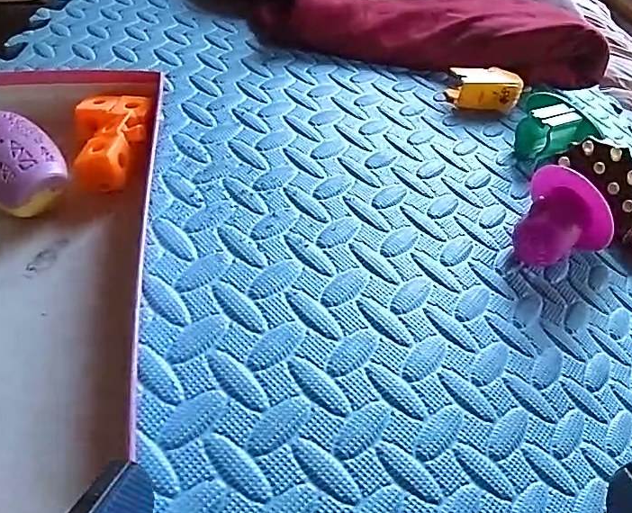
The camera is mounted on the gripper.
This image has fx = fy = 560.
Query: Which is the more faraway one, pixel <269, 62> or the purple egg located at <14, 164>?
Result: pixel <269, 62>
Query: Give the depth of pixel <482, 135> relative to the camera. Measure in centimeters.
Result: 37.4 centimeters
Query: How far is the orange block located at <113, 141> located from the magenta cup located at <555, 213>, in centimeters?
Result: 22.2 centimeters
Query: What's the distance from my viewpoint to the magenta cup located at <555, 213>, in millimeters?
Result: 270 millimeters
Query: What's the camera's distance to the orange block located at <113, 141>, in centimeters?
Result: 24.3 centimeters
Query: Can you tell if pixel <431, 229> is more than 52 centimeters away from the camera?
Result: no
